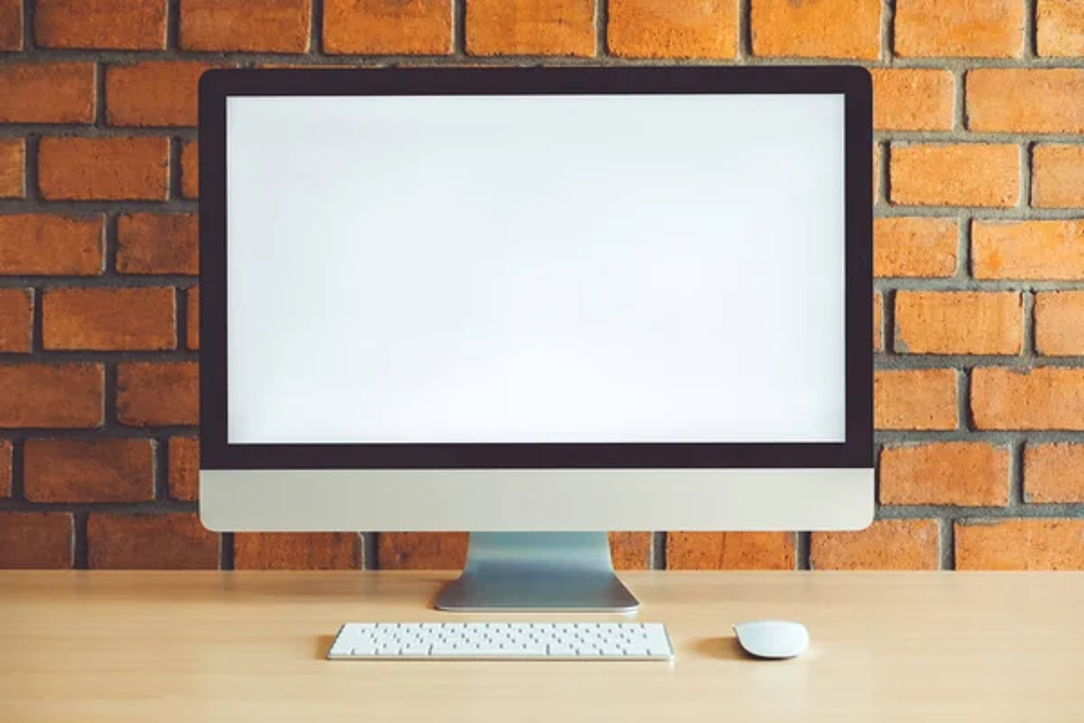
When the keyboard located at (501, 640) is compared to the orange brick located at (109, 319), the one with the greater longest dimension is the keyboard.
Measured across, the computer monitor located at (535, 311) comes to 2.0ft.
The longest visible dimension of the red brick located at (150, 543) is 0.5ft.
